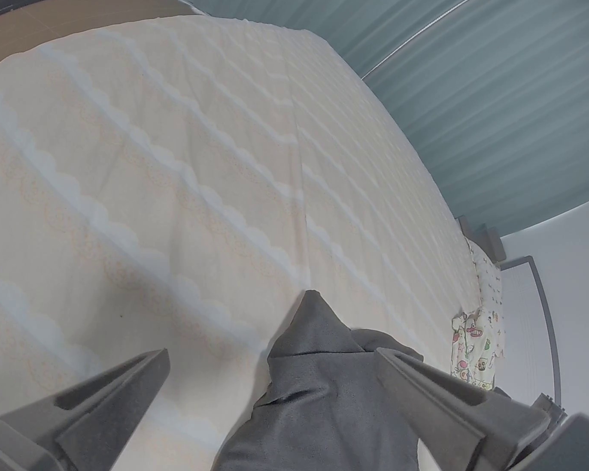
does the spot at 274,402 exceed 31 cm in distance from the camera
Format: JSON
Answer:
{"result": false}
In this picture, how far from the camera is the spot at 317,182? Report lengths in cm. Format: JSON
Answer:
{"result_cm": 29.4}
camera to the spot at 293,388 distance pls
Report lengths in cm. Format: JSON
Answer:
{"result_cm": 13.7}
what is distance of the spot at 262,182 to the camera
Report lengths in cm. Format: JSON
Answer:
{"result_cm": 22.6}
